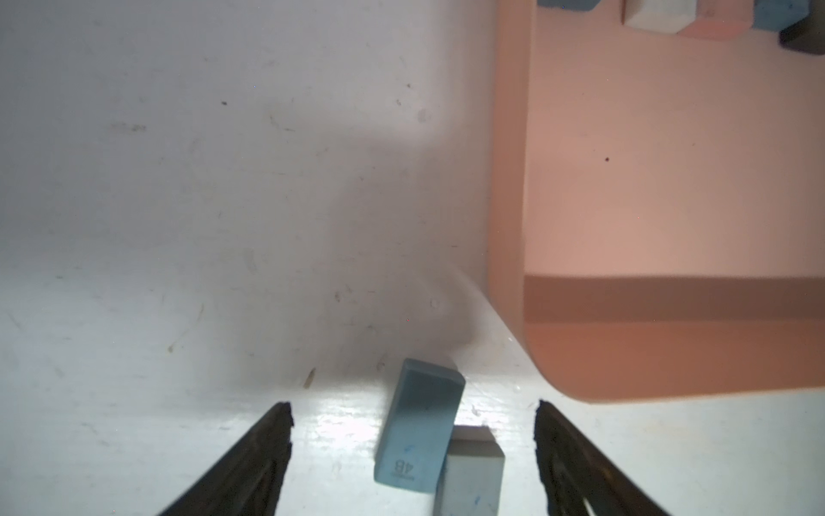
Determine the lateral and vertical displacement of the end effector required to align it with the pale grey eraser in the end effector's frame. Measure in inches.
0.9 to the right and 1.6 down
